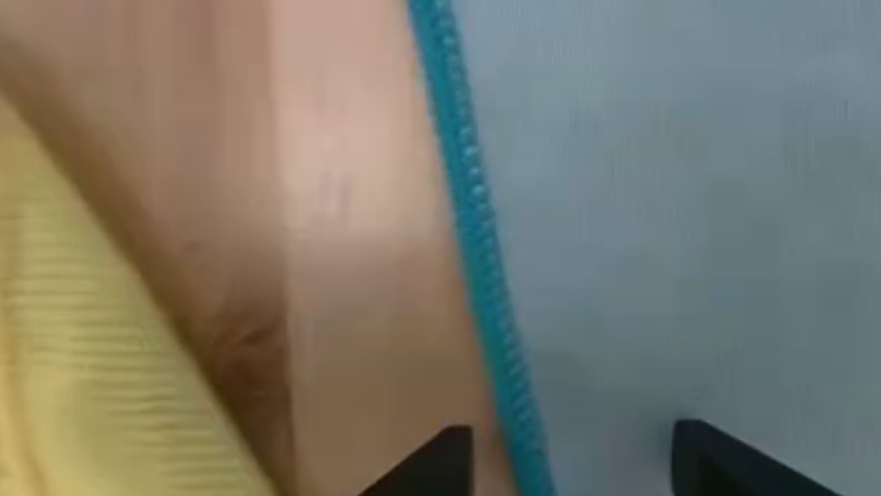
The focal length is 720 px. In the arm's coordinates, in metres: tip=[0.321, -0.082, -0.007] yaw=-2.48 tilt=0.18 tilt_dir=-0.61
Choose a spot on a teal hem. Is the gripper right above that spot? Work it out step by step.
Teal hem: pixel (495, 345)
Where the gripper would land: (569, 453)
Offset right in the picture ≈ -0.011 m
Offset up in the picture ≈ 0.017 m
Picture right, in the arm's axes = (cos(yaw), sin(yaw)) = (cos(-2.48), sin(-2.48)) = (-0.789, -0.614)
Picture up, in the arm's axes = (-sin(yaw), cos(yaw)) = (0.614, -0.789)
Move = offset right × picture right + offset up × picture up = -0.011 × (-0.789, -0.614) + 0.017 × (0.614, -0.789) = (0.019, -0.007) m
Target = tip + move = (0.321, -0.082) + (0.019, -0.007) = (0.340, -0.089) m
Distance to move = √(0.019² + (-0.007)²) = 0.02025 m
Lined up (within 0.02 m)? 0.02025 ≥ 0.02, so no
